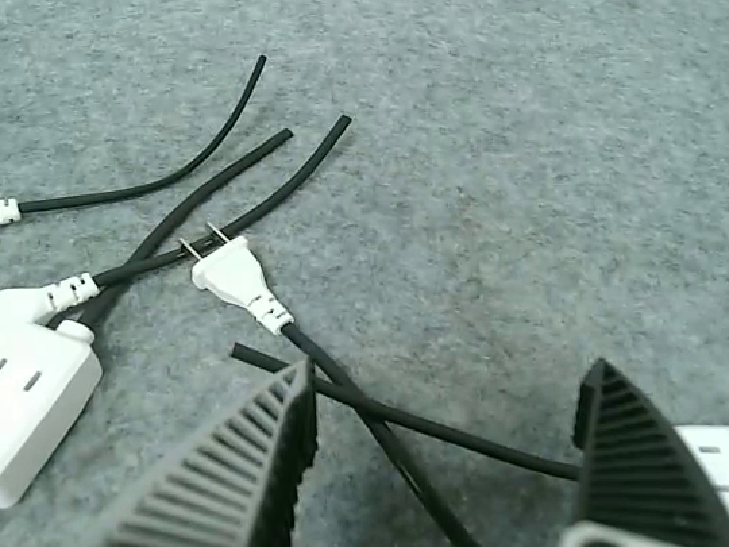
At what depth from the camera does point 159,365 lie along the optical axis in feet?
0.68

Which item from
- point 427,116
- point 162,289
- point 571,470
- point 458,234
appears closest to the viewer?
point 571,470

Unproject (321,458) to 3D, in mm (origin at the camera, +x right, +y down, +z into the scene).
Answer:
(-13, 58, 194)

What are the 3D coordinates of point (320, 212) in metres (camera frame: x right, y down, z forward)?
(-0.019, -0.026, 0.257)

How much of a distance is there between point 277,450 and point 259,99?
0.771ft

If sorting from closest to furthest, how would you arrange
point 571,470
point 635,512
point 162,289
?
point 635,512 → point 571,470 → point 162,289

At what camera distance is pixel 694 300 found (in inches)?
9.58

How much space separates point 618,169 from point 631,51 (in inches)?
4.14

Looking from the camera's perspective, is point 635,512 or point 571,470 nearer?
point 635,512

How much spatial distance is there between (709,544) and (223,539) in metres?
0.06

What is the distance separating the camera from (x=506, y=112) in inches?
12.10

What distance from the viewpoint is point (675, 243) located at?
0.857 ft

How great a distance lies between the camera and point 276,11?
348mm

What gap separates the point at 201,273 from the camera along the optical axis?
0.22 meters

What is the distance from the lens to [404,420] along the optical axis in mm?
185

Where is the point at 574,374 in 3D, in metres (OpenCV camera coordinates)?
(0.076, 0.037, 0.219)

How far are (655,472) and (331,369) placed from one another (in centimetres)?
12.6

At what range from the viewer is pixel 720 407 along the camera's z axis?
0.21 meters

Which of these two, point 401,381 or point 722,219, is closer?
point 401,381

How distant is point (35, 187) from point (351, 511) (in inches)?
7.14

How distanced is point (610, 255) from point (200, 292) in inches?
6.58

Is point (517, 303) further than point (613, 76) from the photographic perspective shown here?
No

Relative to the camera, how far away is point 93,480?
0.18m
